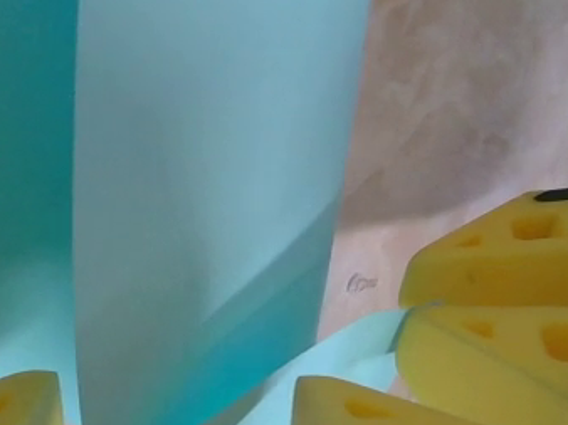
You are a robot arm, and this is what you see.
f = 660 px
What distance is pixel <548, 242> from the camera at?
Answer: 0.137 m, roughly.
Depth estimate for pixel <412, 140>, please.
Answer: Around 0.179 m.
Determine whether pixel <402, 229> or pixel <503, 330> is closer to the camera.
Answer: Looks like pixel <503, 330>.
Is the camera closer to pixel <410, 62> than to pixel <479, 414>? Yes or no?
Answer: No.
